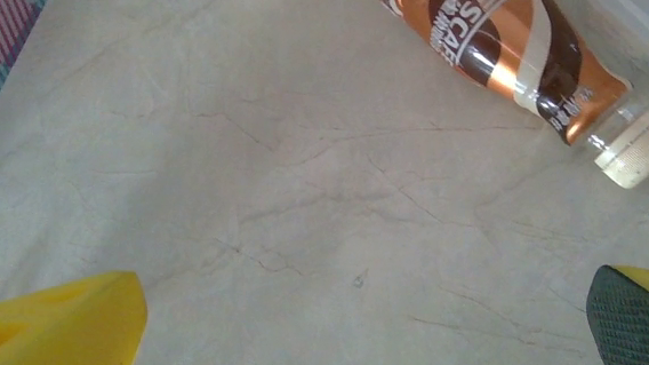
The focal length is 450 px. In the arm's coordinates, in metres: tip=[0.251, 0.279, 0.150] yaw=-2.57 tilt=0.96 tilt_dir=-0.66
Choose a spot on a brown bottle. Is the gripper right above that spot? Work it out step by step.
Brown bottle: pixel (491, 46)
Spot straight below the gripper: (496, 308)
Offset right in the image: about 0.022 m
Offset up in the image: about 0.105 m
Image right, in the arm's axes = (cos(yaw), sin(yaw)) = (cos(-2.57), sin(-2.57)) = (-0.841, -0.541)
Image up, in the arm's axes = (-sin(yaw), cos(yaw)) = (0.541, -0.841)
Move = offset right * image right + offset up * image up = 0.022 * (-0.841, -0.541) + 0.105 * (0.541, -0.841) = (0.038, -0.100) m
Target = tip + move = (0.251, 0.279) + (0.038, -0.100) = (0.289, 0.179) m
Length of the move = sqrt(0.038^2 + (-0.100)^2) = 0.107 m
Lined up (within 0.02 m)? 0.107 >= 0.02, so no
